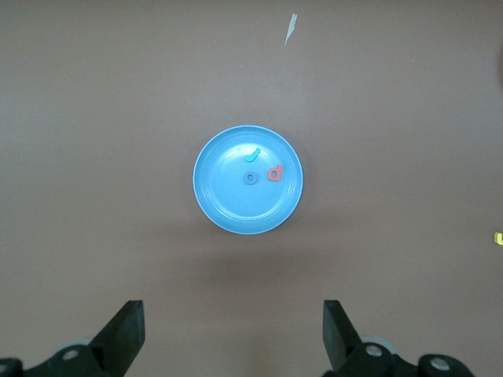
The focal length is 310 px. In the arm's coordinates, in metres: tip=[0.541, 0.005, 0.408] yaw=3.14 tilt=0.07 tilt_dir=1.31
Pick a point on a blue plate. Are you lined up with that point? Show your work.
Blue plate: at (248, 178)
Going straight down, the gripper lands at: (252, 192)
Error right in the picture ≈ -0.006 m
Error up in the picture ≈ 0.025 m
Picture right, in the arm's axes = (cos(yaw), sin(yaw)) = (cos(3.14), sin(3.14)) = (-1.000, 0.002)
Picture up, in the arm's axes = (-sin(yaw), cos(yaw)) = (-0.002, -1.000)
Move = error right · picture right + error up · picture up = -0.006 · (-1.000, 0.002) + 0.025 · (-0.002, -1.000) = (0.006, -0.025) m
New position = tip + move = (0.541, 0.005) + (0.006, -0.025) = (0.547, -0.020) m
Length of the move = √(0.006² + (-0.025)²) = 0.026 m
Lined up (within 0.02 m)? 0.026 ≥ 0.02, so no
